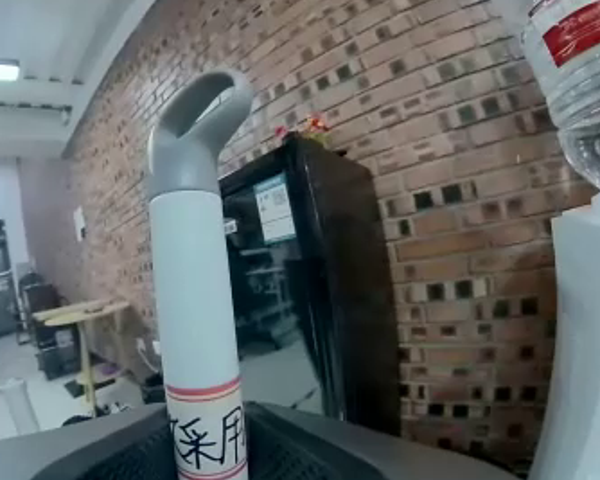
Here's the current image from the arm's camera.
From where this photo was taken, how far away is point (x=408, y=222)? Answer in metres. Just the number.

0.8

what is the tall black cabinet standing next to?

it's standing next to a brick-patterned wall.

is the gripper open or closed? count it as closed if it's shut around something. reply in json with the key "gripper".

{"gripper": "closed"}

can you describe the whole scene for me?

a white tube with a grey looped top stands up between the dark gripper pads, with black handwriting near its lower end. behind it there's a tall black cabinet with a glossy front against a brick-patterned wall, with some red and yellow flowers on top. a light wooden table is off to the left, and part of a clear bottle with a red label shows at the upper right.

